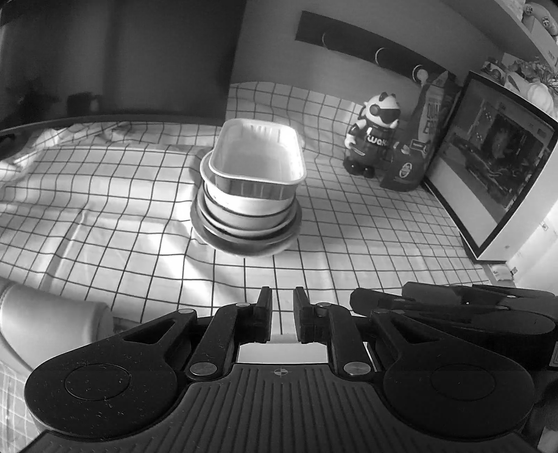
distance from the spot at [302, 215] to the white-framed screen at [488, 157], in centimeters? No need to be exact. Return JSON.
{"answer_cm": 53}
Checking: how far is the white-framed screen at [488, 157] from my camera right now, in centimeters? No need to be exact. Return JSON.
{"answer_cm": 50}
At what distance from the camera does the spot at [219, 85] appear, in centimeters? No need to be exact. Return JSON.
{"answer_cm": 47}
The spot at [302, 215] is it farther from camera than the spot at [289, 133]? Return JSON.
{"answer": true}
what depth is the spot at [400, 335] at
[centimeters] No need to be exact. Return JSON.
{"answer_cm": 7}
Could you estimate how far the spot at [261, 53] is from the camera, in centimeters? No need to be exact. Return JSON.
{"answer_cm": 55}
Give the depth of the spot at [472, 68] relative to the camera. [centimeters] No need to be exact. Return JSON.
{"answer_cm": 54}
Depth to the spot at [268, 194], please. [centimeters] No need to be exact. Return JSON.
{"answer_cm": 31}
